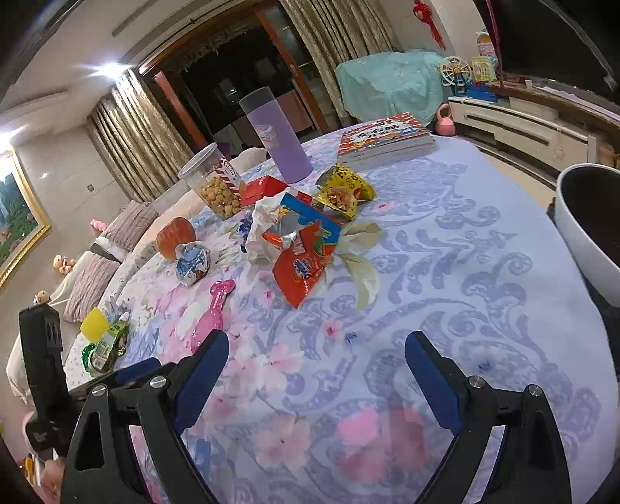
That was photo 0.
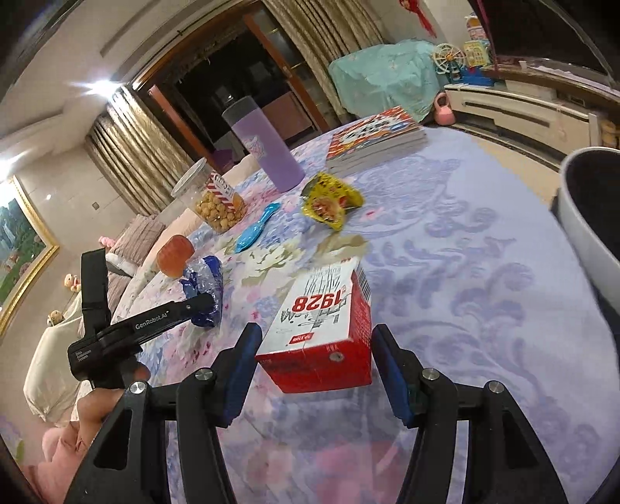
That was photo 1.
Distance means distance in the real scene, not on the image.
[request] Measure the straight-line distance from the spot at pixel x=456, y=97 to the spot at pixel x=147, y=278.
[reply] Just about 2.47 m.
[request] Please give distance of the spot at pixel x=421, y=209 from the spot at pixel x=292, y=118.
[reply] About 3.68 m apart.
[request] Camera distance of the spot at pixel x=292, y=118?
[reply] Somewhere near 3.12 m.
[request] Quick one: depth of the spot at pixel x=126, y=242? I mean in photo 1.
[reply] Maybe 1.74 m.
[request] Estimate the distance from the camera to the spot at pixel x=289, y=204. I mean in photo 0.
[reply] Estimated at 0.20 m.
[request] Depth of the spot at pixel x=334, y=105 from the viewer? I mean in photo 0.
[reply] Approximately 2.09 m.
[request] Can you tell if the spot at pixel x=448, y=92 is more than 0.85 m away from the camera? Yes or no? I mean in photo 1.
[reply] yes
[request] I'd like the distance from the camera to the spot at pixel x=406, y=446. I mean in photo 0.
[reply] About 0.09 m from the camera.
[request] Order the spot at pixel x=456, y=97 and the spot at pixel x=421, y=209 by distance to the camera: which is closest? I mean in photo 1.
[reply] The spot at pixel x=421, y=209, I think.
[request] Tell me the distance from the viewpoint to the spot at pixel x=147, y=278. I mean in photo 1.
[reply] Maybe 1.35 m.
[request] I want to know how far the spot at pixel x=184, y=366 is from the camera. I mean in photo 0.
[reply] Estimated at 0.08 m.
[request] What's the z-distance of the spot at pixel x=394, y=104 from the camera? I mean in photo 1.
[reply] It's about 1.31 m away.
